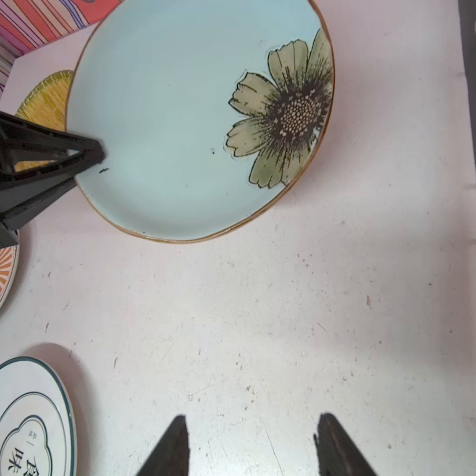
- What's the distance from my viewpoint to the plate near <201, 90>?
- approx. 0.215 m
- alignment move for the plate near <201, 90>?
- left: 0.042 m, then up: 0.097 m
